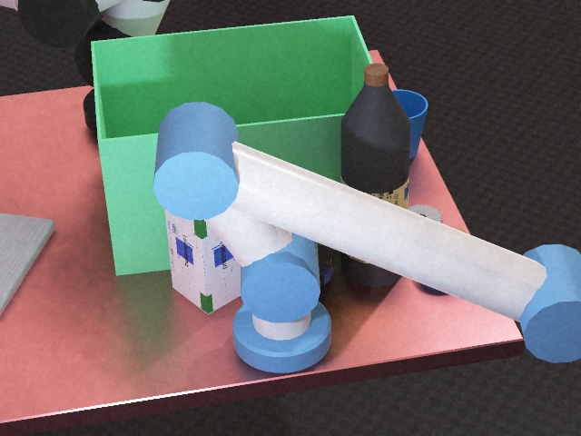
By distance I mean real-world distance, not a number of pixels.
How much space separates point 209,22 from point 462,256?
92.76 inches

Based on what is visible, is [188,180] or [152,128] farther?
[152,128]

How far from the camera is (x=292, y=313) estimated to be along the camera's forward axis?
5.290ft

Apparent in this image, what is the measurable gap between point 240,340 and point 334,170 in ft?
0.888

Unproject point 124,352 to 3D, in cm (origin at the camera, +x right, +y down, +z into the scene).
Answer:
(-21.1, 17.1, 169.9)

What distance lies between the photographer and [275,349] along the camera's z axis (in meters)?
1.645

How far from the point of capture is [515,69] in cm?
351.1

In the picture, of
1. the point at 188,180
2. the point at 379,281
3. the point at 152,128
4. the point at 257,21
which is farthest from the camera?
the point at 257,21

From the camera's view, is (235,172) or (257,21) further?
(257,21)

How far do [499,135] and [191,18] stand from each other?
1.013 meters

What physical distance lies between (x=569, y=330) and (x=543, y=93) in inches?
77.73

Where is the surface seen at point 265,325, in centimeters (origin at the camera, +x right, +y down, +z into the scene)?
(-3.1, 13.3, 165.1)

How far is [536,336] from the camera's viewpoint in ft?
5.000

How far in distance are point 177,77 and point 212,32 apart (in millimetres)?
89

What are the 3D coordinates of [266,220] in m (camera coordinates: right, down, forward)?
(-0.028, 0.003, 1.532)

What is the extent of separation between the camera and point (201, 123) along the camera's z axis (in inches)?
59.58

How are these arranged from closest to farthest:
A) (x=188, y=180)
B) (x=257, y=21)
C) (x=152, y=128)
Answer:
(x=188, y=180) < (x=152, y=128) < (x=257, y=21)

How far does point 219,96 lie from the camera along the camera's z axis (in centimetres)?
197.8

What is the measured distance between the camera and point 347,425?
8.205 feet

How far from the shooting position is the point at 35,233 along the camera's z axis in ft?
6.177

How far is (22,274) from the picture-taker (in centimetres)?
181.4

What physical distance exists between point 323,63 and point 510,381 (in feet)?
2.956

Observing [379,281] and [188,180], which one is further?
[379,281]
